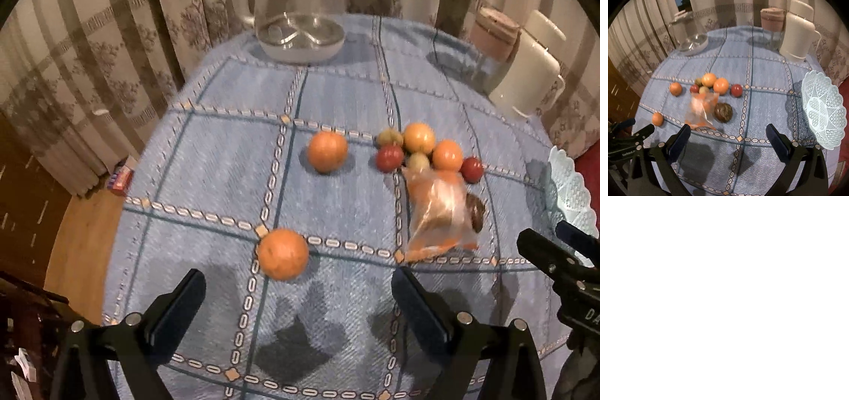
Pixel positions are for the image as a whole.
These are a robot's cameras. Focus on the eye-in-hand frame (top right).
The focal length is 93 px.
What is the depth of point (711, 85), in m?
0.232
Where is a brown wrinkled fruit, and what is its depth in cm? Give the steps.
Position in the image: (723, 114)
Endpoints: (722, 122), (724, 102)
Apparent span = sqrt((724 - 722)^2 + (122 - 102)^2) = 20 px
True span ≈ 4.3 cm
Depth = focal length * true span / apparent span = 93 * 4.3 / 20 = 20.0 cm
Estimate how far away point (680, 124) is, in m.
0.208
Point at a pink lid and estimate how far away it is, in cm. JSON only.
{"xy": [772, 29], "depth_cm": 21.8}
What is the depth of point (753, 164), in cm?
14.5
